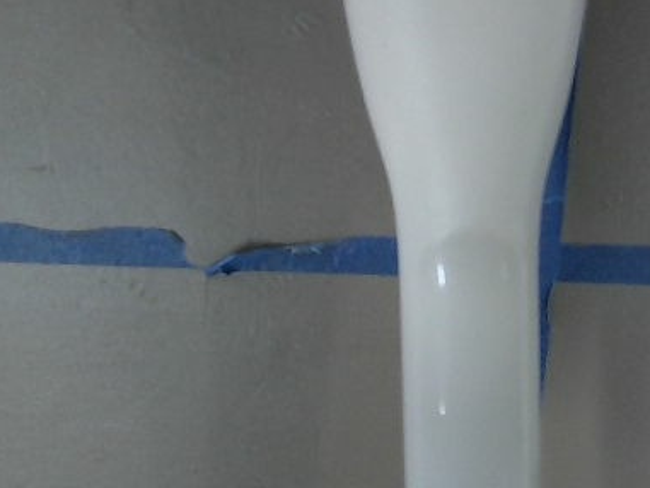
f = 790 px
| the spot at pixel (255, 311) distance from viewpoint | 19.5 cm |
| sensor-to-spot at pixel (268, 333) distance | 19.7 cm |
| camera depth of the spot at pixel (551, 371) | 19.2 cm |
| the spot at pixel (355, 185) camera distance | 18.1 cm |
